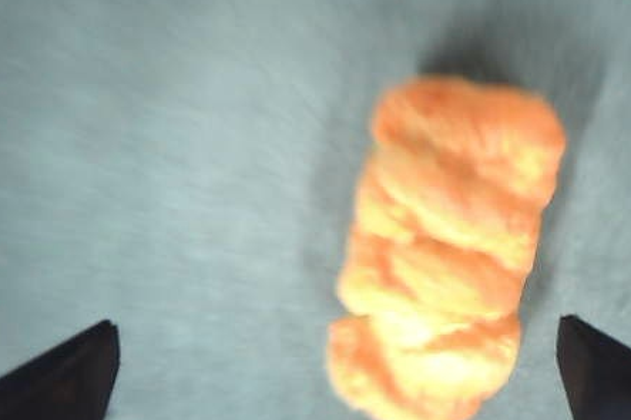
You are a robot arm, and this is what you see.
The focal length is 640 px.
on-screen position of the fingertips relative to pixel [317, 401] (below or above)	above
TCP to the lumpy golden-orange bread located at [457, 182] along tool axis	63 millimeters
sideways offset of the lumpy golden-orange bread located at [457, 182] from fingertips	right by 33 millimeters
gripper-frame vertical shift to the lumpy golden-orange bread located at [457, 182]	up by 8 millimeters
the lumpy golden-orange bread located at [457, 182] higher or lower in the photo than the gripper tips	higher
